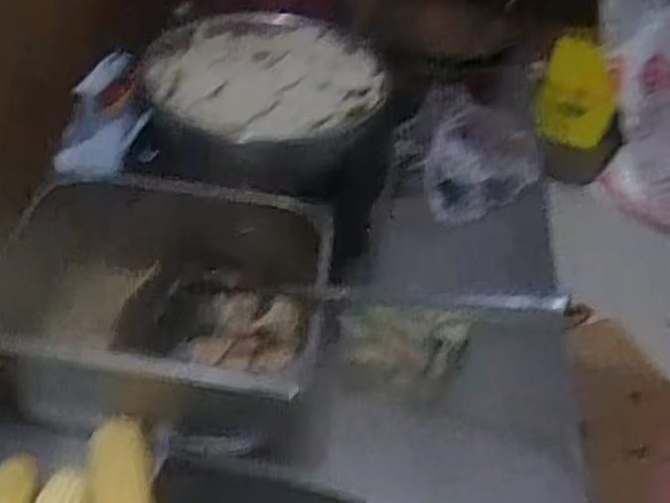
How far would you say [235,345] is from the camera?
0.841 meters

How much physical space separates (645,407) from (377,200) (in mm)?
1063

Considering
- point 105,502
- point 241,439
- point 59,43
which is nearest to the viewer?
point 105,502

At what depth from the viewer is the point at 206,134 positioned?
2.690 feet

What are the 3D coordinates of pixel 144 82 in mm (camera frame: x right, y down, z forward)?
(-236, -209, 938)

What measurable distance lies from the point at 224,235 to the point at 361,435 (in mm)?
258

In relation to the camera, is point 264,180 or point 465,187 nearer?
point 264,180

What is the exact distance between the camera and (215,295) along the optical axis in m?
0.868

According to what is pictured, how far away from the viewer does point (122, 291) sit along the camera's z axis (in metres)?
0.874

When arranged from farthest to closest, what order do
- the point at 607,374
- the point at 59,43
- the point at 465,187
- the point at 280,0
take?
the point at 607,374
the point at 280,0
the point at 465,187
the point at 59,43

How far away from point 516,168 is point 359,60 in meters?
0.253

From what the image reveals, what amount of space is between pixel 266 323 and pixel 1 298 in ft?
0.985

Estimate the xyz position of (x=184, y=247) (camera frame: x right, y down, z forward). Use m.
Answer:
(-0.170, -0.005, 0.863)

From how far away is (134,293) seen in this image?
2.875 feet

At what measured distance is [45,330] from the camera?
0.866 meters

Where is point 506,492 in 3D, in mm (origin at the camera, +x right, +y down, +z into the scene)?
(169, 241, 818)

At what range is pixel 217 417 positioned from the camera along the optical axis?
76.2 cm

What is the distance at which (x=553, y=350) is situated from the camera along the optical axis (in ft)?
2.786

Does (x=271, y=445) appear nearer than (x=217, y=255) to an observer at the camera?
Yes

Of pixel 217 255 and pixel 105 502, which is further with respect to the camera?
pixel 217 255

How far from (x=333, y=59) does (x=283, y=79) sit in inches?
2.97

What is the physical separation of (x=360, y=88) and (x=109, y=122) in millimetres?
307

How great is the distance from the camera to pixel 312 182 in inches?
36.01
